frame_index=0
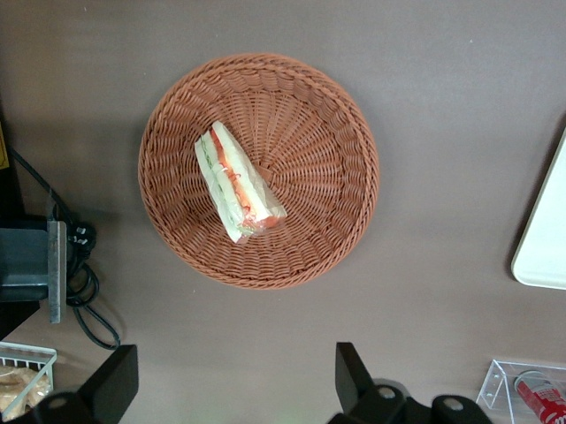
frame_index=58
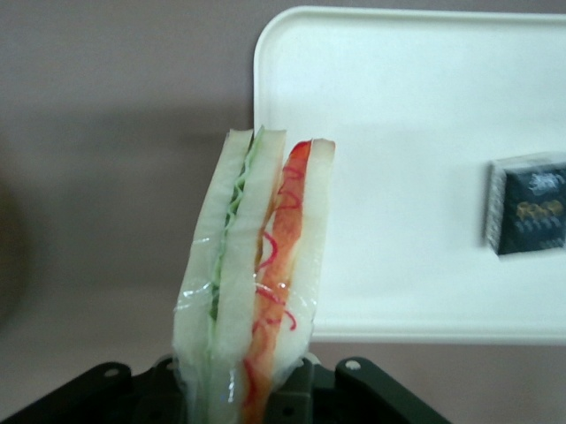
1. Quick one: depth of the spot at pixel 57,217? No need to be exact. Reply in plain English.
The distance from the camera to the spot at pixel 57,217 is 283 mm.
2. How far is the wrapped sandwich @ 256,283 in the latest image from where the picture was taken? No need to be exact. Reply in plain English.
The camera is separated from the wrapped sandwich @ 256,283 in the latest image by 115 mm.
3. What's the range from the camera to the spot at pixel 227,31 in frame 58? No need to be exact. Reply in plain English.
In camera coordinates, the spot at pixel 227,31 in frame 58 has a depth of 234 mm.
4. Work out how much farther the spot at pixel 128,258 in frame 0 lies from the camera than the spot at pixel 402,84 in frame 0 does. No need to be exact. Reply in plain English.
The depth gap between the spot at pixel 402,84 in frame 0 and the farther spot at pixel 128,258 in frame 0 is 90 mm.
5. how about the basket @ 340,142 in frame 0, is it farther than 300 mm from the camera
Yep
